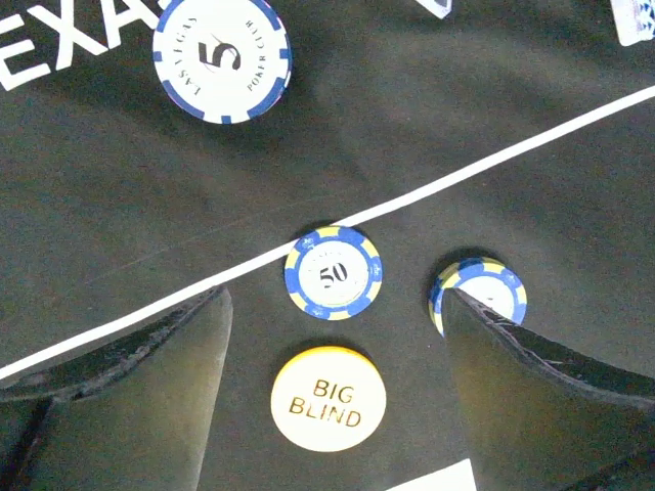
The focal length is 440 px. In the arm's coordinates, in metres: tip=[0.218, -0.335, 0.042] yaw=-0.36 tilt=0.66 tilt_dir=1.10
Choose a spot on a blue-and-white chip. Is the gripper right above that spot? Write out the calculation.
Blue-and-white chip: at (219, 45)
Going straight down, the gripper lands at: (326, 272)
Error right in the image ≈ -0.032 m
Error up in the image ≈ 0.080 m
Image right, in the arm's axes = (cos(yaw), sin(yaw)) = (cos(-0.36), sin(-0.36)) = (0.936, -0.352)
Image up, in the arm's axes = (-sin(yaw), cos(yaw)) = (0.352, 0.936)
Move = error right × image right + error up × image up = -0.032 × (0.936, -0.352) + 0.080 × (0.352, 0.936) = (-0.002, 0.086) m
Target = tip + move = (0.218, -0.335) + (-0.002, 0.086) = (0.216, -0.249) m
Distance to move = √((-0.002)² + 0.086²) = 0.086 m
Lined up (within 0.02 m)? 0.086 ≥ 0.02, so no
